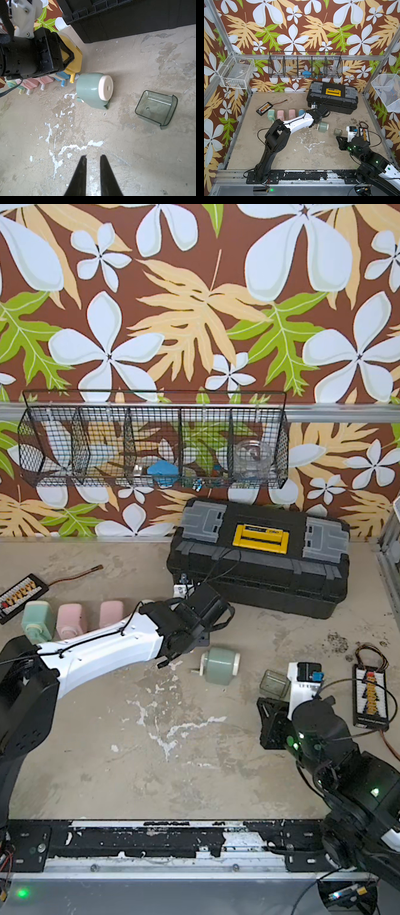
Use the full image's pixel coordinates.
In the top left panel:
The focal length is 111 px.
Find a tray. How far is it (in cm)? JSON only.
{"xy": [156, 107], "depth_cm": 22.2}
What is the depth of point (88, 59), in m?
0.385
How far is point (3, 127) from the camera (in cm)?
48.1
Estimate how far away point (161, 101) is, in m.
0.222
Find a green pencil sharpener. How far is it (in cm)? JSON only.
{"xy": [92, 90], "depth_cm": 21.7}
